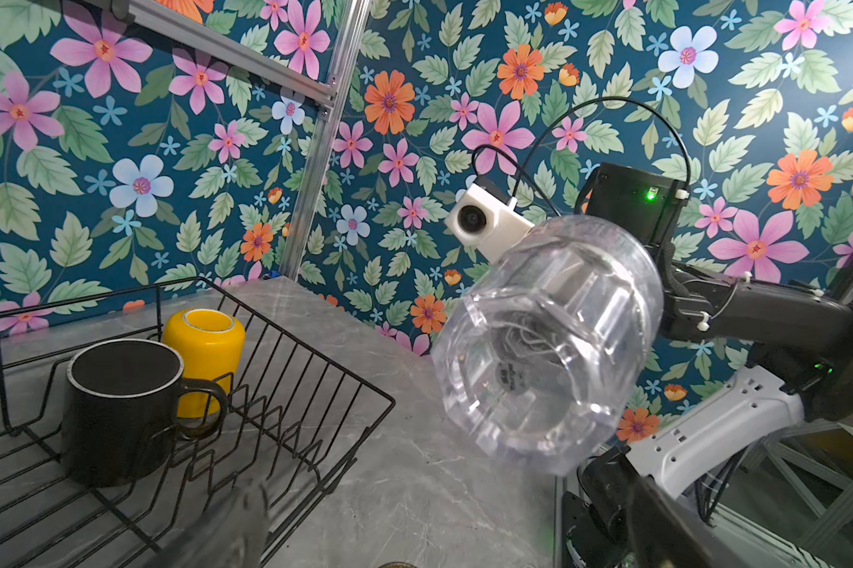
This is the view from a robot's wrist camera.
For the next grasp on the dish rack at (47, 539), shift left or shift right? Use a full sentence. From the hand's current position, the dish rack at (47, 539) is to the left.
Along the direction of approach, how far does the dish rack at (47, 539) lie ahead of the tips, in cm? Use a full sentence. The remaining forward travel before the fingers are even with the dish rack at (47, 539) is 12.5 cm.
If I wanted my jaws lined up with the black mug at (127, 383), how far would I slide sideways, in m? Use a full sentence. The lateral offset of the black mug at (127, 383) from the gripper fingertips is 0.273 m left.
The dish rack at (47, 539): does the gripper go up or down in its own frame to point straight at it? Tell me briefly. It's down in the gripper's frame.
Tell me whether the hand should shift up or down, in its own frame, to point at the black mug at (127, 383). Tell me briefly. Go down.
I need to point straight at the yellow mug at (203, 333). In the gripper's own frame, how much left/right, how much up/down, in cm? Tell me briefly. Go 26.3 cm left and 13.0 cm down.
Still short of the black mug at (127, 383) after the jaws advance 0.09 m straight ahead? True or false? True
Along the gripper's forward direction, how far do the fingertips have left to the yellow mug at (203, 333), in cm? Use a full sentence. The fingertips would draw even with the yellow mug at (203, 333) after a forward move of 27.9 cm.
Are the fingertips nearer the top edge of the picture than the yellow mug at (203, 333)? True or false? False.
